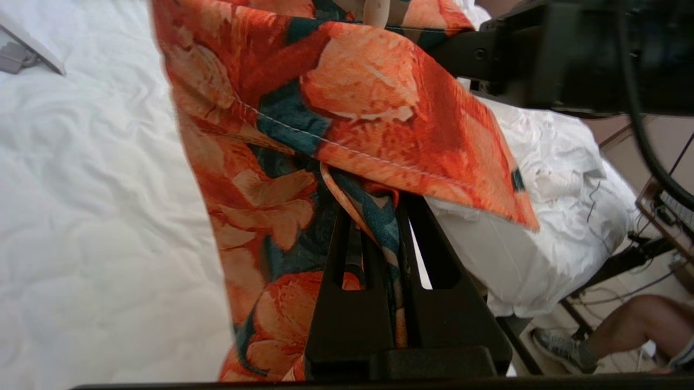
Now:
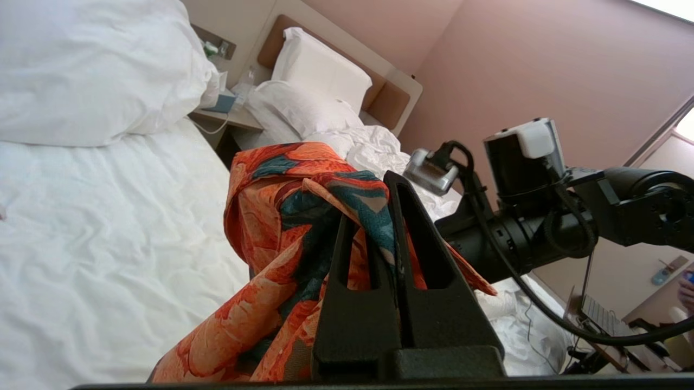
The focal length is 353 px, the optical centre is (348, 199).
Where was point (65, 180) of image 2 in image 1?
[112, 35]
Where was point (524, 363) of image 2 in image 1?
[578, 243]
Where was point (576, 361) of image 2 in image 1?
[635, 245]
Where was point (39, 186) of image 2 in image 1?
[88, 41]
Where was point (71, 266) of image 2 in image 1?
[133, 124]
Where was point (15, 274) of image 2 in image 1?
[86, 130]
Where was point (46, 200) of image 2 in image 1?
[98, 56]
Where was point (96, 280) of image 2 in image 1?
[157, 139]
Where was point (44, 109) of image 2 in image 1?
out of view
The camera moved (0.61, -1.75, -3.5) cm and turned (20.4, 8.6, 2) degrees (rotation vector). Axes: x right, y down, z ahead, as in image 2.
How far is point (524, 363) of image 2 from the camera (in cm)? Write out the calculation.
Same point in image 1: (578, 243)
Lens distortion: small
With the camera's turn undone = (578, 243) rotated by (-20.4, -8.6, -2) degrees = (532, 365)
Disparity in x = 532 - 524 = 8 px, too small to triangulate
Depth by eye ≈ 116.3 cm
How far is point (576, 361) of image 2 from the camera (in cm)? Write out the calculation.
Same point in image 1: (635, 245)
Lens distortion: small
With the camera's turn undone = (635, 245) rotated by (-20.4, -8.6, -2) degrees = (584, 362)
Disparity in x = 584 - 576 = 8 px, too small to triangulate
Depth by eye ≈ 136.2 cm
